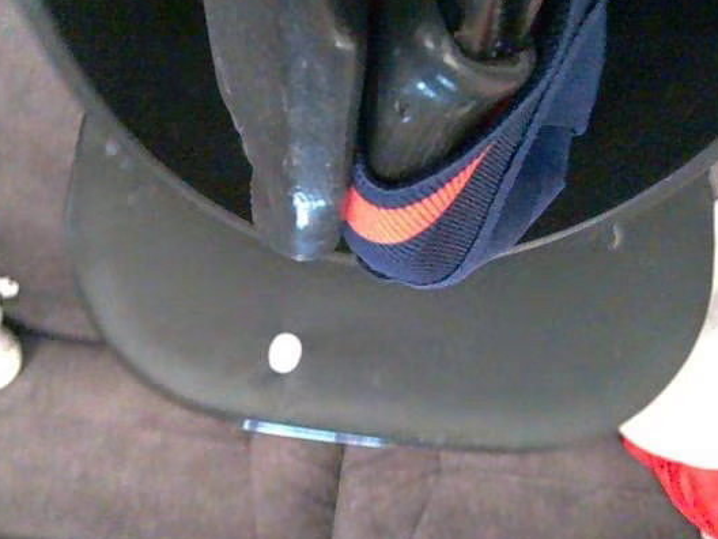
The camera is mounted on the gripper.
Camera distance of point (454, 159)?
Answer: 6.3 centimeters
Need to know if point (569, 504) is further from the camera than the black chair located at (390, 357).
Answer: yep
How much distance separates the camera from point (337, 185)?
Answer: 6.7 centimeters
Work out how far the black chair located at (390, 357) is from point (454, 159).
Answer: 25.4 centimeters
